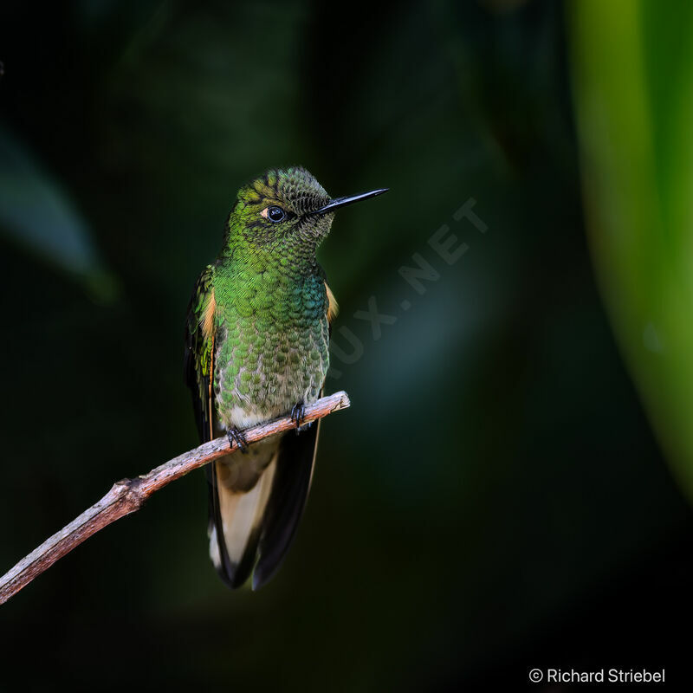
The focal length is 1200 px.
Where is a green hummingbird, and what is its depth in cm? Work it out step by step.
Location: (261, 364)
Edge pixels: (243, 582), (278, 170)
Size in the image = √((278 − 243)² + (582 − 170)²) = 413 px
Physical size ≈ 8.7 cm
Distance from the camera = focal length × physical size ÷ size in the image = 1200 × 8.7 ÷ 413 = 25.3 cm
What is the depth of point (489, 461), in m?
0.33
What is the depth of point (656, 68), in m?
0.19
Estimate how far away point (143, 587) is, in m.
0.34
